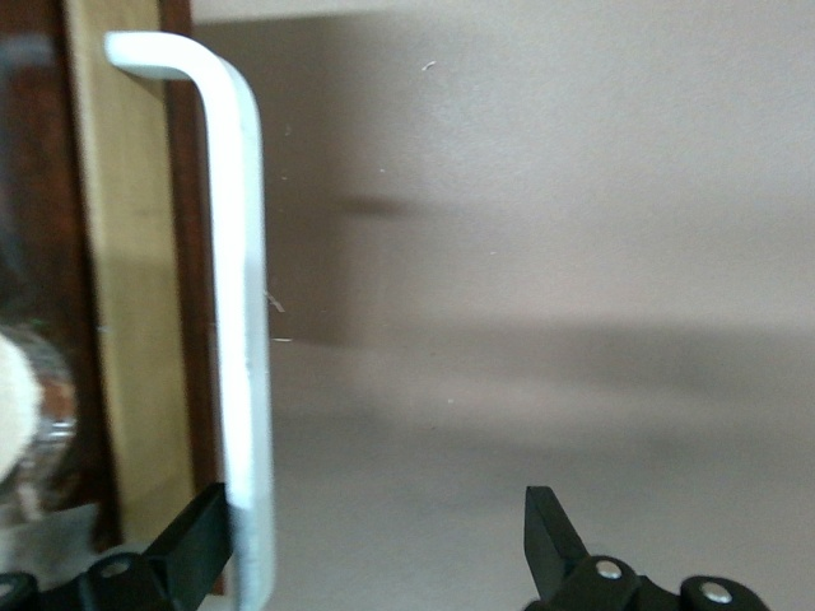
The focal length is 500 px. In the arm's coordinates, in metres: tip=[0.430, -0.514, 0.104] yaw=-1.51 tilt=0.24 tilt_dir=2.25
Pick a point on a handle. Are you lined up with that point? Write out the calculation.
Handle: at (145, 54)
Where the gripper would land: (433, 377)
Offset right in the image ≈ -0.048 m
Offset up in the image ≈ 0.133 m
Image right, in the arm's axes = (cos(yaw), sin(yaw)) = (cos(-1.51), sin(-1.51)) = (0.061, -0.998)
Image up, in the arm's axes = (-sin(yaw), cos(yaw)) = (0.998, 0.061)
Move = offset right × image right + offset up × image up = -0.048 × (0.061, -0.998) + 0.133 × (0.998, 0.061) = (0.130, 0.056) m
Target = tip + move = (0.430, -0.514) + (0.130, 0.056) = (0.560, -0.458) m
Distance to move = √(0.130² + 0.056²) = 0.142 m
Lined up (within 0.02 m)? 0.142 ≥ 0.02, so no
